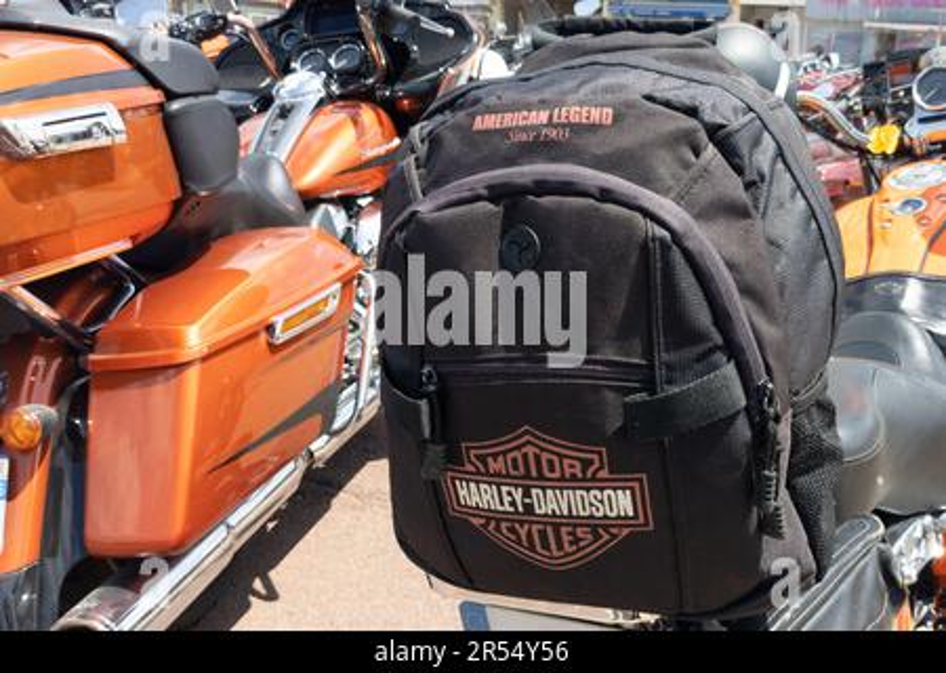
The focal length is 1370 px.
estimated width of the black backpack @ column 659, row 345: 0.3 m
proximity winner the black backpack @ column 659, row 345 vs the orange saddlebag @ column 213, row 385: the black backpack
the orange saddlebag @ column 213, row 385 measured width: 0.3 m
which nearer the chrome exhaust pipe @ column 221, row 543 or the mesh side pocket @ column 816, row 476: the mesh side pocket
